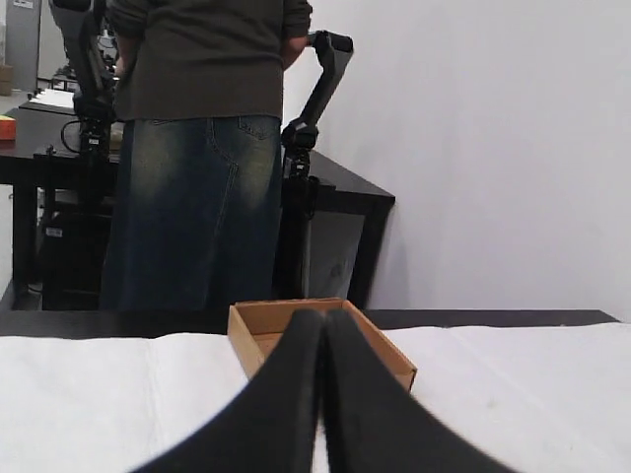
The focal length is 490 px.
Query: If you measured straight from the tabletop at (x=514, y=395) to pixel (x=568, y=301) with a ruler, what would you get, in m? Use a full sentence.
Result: The Euclidean distance from the tabletop at (x=514, y=395) to pixel (x=568, y=301) measures 0.503 metres.
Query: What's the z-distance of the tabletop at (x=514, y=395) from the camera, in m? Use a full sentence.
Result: From the viewpoint of this photo, the tabletop at (x=514, y=395) is 0.528 metres away.
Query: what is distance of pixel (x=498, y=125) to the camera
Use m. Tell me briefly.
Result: The camera depth at pixel (x=498, y=125) is 1.131 metres.
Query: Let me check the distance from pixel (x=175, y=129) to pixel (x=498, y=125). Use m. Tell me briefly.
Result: Straight-line distance, pixel (x=175, y=129) to pixel (x=498, y=125): 0.721 metres.
